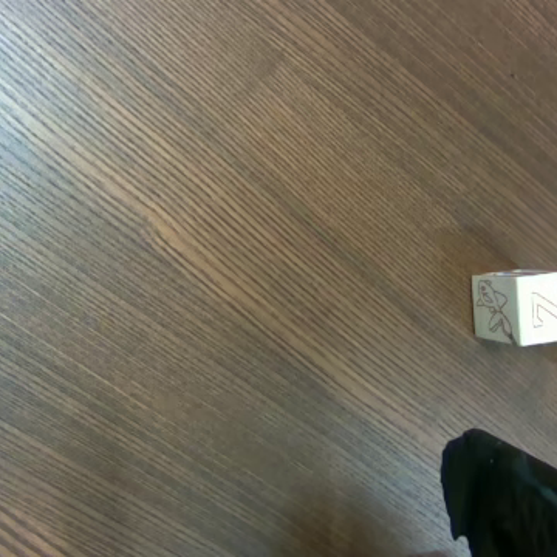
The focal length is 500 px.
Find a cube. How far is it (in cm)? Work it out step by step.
Pixel: (525, 299)
Edge pixels: (522, 269), (527, 343)
Size in pixels = √((527 - 522)² + (343 - 269)²) = 74 px
Real size ≈ 3.2 cm
Distance = focal length × real size / size in pixels = 500 × 3.2 / 74 = 21.6 cm
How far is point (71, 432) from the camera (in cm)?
20.6
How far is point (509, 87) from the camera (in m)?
0.244
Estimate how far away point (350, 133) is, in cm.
22.8
